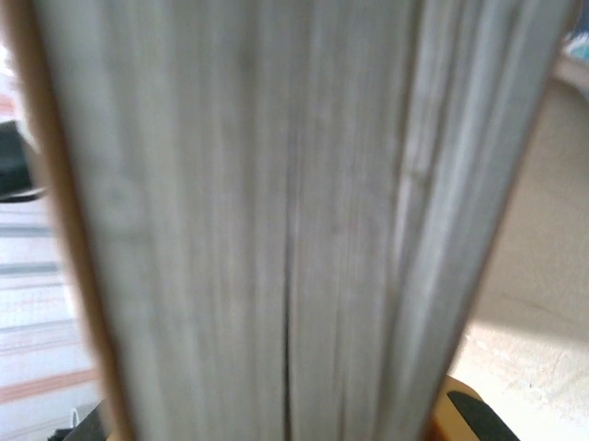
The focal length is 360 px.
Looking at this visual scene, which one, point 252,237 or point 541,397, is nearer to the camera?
point 252,237

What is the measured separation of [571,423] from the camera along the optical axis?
17.2 centimetres

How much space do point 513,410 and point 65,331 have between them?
77.7cm

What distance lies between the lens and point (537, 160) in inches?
7.28

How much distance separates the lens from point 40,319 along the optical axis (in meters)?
0.681

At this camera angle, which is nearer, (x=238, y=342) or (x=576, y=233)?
(x=238, y=342)

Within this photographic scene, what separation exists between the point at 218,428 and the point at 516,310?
0.189 m

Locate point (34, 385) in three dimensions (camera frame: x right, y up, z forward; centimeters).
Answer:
(-48.9, -31.7, 68.1)

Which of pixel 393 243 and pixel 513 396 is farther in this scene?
pixel 513 396

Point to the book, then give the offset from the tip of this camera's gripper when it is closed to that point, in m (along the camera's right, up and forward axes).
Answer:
[258, 220], offset (-0.005, 0.034, -0.043)

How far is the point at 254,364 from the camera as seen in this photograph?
0.054m

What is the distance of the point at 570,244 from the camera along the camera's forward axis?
0.174 metres

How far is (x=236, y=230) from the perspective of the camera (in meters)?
0.050

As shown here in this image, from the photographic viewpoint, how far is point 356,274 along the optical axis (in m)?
0.054

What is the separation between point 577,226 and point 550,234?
0.011 metres

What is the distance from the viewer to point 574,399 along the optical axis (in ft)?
0.561

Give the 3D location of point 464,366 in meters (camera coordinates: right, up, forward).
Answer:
(0.100, -0.086, 0.210)
